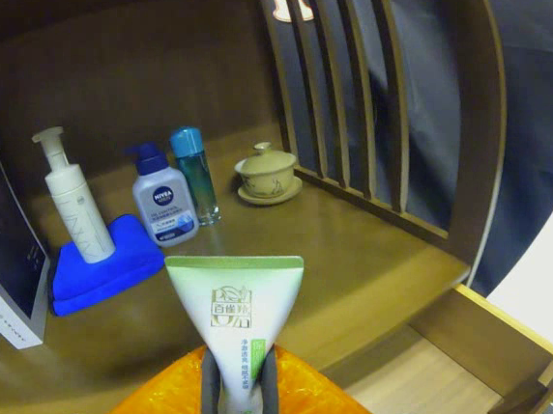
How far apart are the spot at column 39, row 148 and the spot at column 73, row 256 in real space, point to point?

About 177 millimetres.

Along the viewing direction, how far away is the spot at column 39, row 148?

Roughly 328 millimetres.

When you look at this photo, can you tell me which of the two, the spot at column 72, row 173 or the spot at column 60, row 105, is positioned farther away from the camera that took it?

The spot at column 60, row 105 is farther.

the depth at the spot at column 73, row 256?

315 millimetres.

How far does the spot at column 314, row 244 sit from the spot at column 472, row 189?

About 170 millimetres.

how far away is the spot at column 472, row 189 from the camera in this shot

Depth: 233 millimetres.

